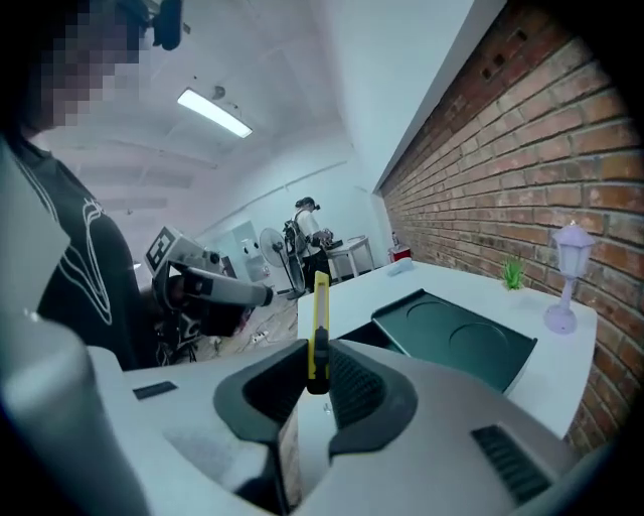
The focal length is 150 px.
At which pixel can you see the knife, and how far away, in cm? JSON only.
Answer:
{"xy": [319, 328], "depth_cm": 10.9}

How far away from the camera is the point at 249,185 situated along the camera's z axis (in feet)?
8.69

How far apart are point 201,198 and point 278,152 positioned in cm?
211.6

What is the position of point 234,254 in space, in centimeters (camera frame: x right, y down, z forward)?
(-193.2, -7.8, 308.2)

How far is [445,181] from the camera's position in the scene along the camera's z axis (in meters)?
0.65

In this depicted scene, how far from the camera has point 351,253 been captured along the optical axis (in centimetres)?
180.0

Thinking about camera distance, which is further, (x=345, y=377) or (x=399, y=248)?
(x=399, y=248)

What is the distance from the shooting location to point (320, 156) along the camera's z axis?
2341 millimetres

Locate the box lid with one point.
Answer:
[458,338]

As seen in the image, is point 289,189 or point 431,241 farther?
point 289,189

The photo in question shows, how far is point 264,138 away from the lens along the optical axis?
7.744ft

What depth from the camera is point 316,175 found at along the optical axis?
7.995ft

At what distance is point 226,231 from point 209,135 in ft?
6.23

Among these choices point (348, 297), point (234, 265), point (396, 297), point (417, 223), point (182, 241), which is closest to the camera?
point (182, 241)

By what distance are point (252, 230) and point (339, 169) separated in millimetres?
2021

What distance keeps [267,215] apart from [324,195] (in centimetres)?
115.2

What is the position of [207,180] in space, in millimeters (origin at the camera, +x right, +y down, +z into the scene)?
(-2592, -1743, 2735)

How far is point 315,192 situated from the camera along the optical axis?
2.51 m

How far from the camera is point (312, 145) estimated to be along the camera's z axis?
2308mm
